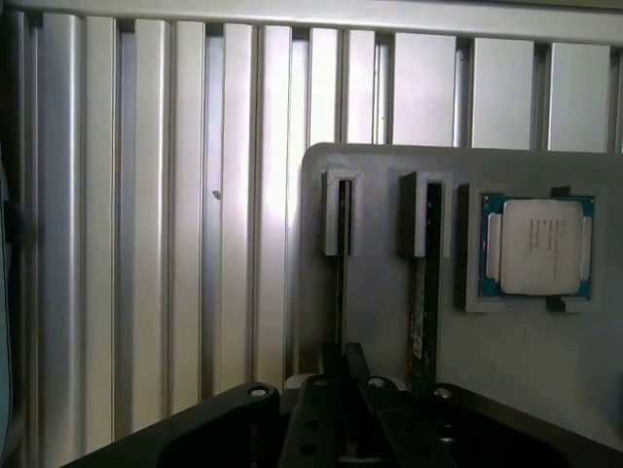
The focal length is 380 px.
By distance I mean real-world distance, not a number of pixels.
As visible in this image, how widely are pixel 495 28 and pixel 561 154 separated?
69 mm

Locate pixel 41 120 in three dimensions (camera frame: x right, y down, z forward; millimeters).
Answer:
(-124, -54, 175)

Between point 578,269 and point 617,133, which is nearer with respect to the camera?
point 578,269

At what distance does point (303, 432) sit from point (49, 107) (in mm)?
182

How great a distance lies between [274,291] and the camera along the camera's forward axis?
0.184 m

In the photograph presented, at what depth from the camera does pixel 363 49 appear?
0.599 feet

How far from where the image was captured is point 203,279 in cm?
18.4

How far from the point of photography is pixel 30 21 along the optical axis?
0.176 m

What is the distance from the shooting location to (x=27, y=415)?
0.580 ft

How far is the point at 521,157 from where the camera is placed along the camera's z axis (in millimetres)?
181

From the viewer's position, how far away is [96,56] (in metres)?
0.176

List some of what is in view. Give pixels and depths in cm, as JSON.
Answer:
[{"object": "processor chip", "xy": [538, 246], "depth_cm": 16.8}, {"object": "grey holder tray", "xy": [389, 171], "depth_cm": 17.6}]

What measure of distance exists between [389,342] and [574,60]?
167mm

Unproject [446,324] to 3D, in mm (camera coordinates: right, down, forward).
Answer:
(64, 40, 181)

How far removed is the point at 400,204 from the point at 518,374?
10.1cm

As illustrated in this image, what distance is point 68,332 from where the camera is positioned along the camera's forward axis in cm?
17.7
